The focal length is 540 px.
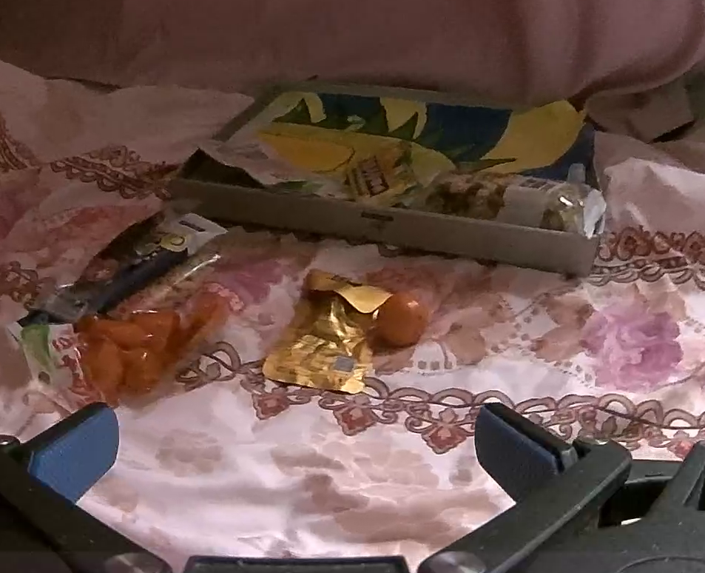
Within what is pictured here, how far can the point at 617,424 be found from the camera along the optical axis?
290mm

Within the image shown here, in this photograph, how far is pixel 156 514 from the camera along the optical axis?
9.36 inches

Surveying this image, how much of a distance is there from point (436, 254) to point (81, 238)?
304 millimetres

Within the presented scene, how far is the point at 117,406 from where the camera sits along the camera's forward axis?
0.994ft

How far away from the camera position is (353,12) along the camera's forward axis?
27.54 inches

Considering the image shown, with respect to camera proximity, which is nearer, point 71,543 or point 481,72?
point 71,543

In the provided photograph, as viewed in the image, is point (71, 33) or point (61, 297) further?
point (71, 33)

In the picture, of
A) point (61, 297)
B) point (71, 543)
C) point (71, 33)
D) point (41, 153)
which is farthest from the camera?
point (71, 33)

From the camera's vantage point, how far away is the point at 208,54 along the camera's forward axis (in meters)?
0.771

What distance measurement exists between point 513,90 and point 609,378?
0.447 metres

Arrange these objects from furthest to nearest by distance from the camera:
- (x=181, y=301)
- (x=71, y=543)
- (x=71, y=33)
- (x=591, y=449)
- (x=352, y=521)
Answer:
(x=71, y=33) > (x=181, y=301) > (x=352, y=521) > (x=591, y=449) > (x=71, y=543)

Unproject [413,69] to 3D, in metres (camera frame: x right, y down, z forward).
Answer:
(0.084, -0.281, 0.679)

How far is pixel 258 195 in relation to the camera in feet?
1.453

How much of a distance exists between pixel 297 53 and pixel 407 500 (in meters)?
0.661

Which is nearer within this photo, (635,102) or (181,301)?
(181,301)

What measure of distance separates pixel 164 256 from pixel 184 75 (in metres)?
0.477

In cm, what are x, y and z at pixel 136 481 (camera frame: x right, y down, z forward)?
(-10.7, 9.9, 25.1)

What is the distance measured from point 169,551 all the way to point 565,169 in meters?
0.463

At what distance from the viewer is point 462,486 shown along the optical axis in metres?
0.261

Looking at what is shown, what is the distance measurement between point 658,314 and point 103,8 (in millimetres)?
896

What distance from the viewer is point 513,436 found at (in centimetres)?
11.3

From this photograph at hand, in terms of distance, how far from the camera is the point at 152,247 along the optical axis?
1.278ft

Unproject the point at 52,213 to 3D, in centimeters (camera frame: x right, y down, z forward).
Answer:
(-29.2, -7.1, 48.2)
